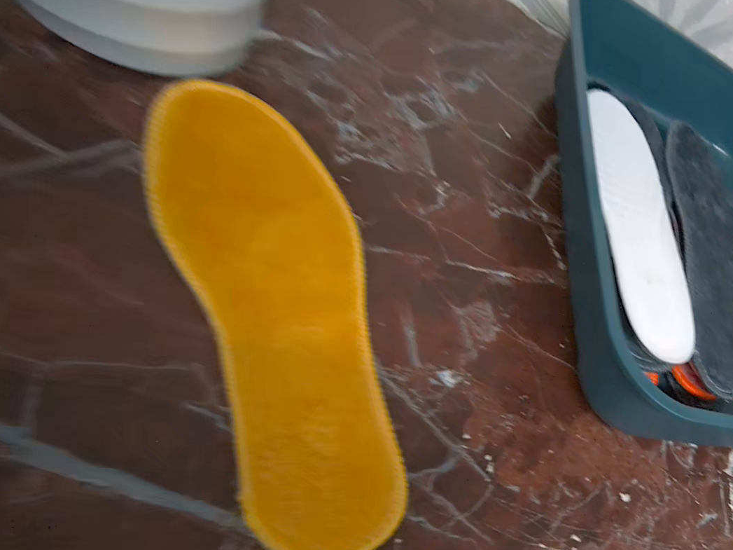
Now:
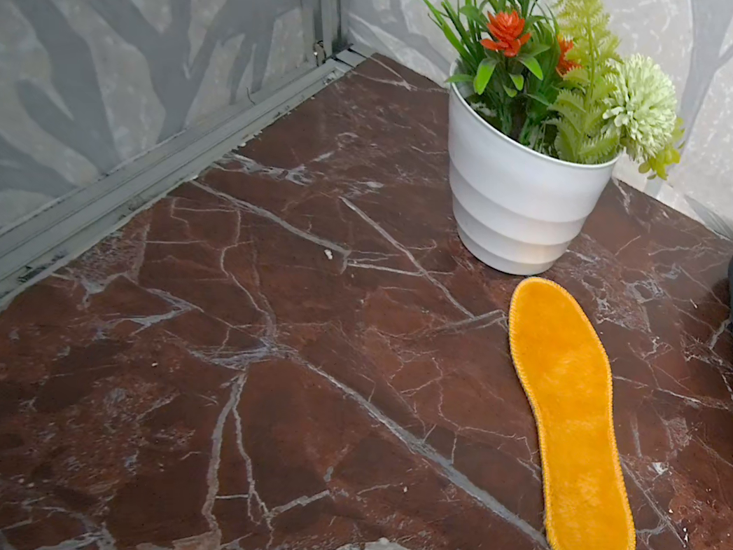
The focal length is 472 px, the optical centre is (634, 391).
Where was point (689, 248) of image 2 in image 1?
[498, 44]
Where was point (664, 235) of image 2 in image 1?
[456, 20]
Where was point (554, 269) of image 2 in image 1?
[250, 68]
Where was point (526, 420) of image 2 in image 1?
[198, 335]
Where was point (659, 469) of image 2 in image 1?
[448, 380]
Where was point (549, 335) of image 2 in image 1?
[234, 187]
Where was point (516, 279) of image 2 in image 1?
[159, 84]
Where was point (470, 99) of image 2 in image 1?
out of view
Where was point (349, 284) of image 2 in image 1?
out of view
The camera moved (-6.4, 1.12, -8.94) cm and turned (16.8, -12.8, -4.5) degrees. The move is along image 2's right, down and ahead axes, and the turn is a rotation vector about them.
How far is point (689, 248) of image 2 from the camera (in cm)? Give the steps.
In image 1: (498, 44)
Lens distortion: small, but non-square pixels can throw off triangulation
Depth by eye ≈ 55.2 cm
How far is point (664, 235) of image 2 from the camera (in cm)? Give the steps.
In image 1: (456, 20)
Lens distortion: small, but non-square pixels can throw off triangulation
Depth by eye ≈ 54.6 cm
